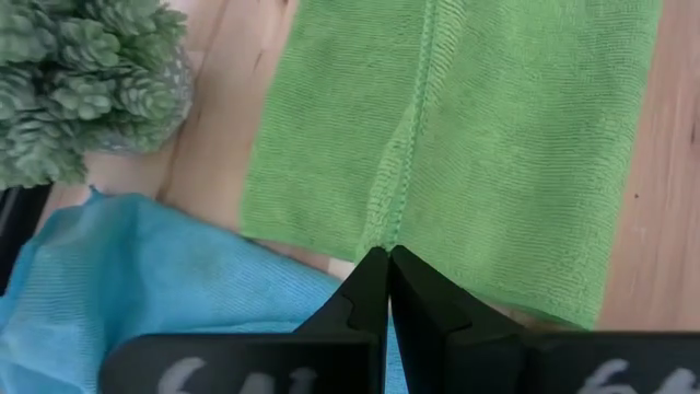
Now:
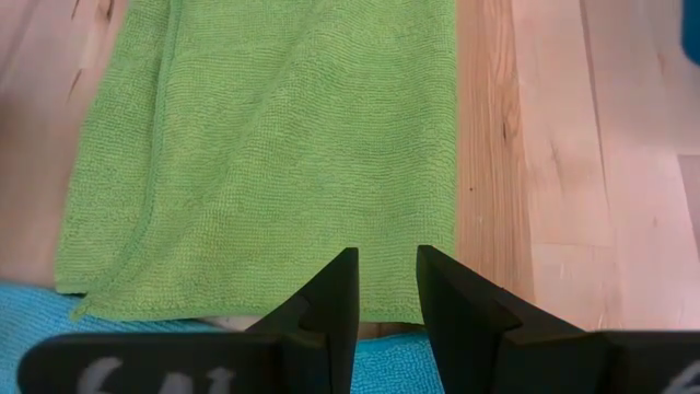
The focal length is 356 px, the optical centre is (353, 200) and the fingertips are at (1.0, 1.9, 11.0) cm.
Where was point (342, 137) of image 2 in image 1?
[506, 114]
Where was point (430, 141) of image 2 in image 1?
[608, 134]
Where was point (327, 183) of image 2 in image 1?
[482, 159]
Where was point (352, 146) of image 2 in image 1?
[514, 125]
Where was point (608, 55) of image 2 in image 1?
out of view
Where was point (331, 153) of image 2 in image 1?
[492, 130]
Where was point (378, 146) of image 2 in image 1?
[542, 129]
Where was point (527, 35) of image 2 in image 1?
out of view
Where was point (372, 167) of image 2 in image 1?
[531, 151]
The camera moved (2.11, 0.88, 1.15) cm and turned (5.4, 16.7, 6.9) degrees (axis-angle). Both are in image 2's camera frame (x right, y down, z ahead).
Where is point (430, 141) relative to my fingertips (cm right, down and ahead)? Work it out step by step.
Match in image 1: (608, 134)
Lens distortion: small, but the parallax is too slight for a reliable depth
Estimated depth ≈ 19.0 cm
Right of the camera = (x - centre x) · depth / focal length = (430 - 353) · 19.0 / 356 = 4.1 cm
Down from the camera = (y - centre y) · depth / focal length = (141 - 200) · 19.0 / 356 = -3.1 cm
Offset = (right, down, depth) - fingertips = (4.1, -3.1, 19.0) - (1.0, 1.9, 11.0) = (3.1, -5.0, 8.0) cm
Would the fingertips close on that exact spot? no
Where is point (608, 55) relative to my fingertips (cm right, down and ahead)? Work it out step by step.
Match in image 1: out of view, so can't triangulate
Estimated depth ≈ 21.5 cm
Right of the camera ≈ 15.7 cm
Down from the camera ≈ -8.9 cm
Offset = (right, down, depth) - fingertips = (15.7, -8.9, 21.5) - (1.0, 1.9, 11.0) = (14.7, -10.8, 10.5) cm
Would the fingertips close on that exact spot? no
